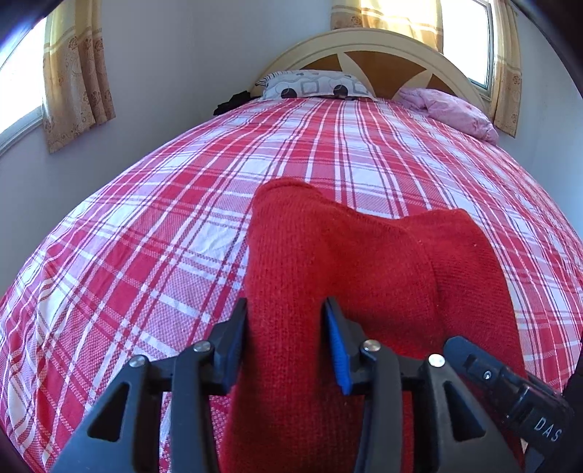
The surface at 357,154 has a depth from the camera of 0.362 m.
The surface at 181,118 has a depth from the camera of 1.291 m.
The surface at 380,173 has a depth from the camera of 0.305 m.
